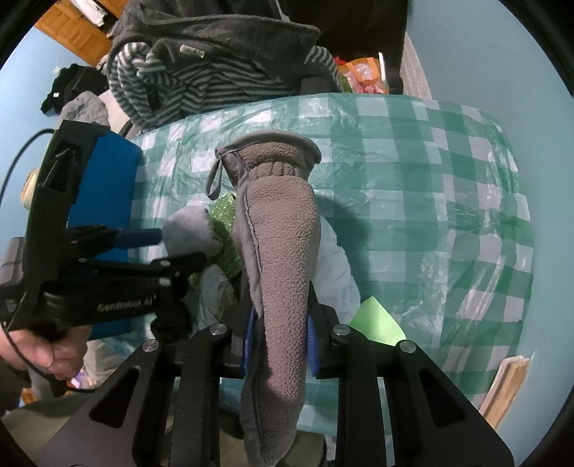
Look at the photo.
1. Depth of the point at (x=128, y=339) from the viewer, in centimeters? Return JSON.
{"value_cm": 26.4}
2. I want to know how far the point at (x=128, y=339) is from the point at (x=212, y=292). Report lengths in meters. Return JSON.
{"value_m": 0.229}
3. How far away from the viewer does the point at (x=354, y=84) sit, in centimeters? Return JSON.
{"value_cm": 62.3}
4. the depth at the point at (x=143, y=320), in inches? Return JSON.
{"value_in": 10.2}
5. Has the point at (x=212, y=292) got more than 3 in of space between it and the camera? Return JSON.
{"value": true}
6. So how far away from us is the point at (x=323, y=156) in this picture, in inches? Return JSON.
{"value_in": 8.6}
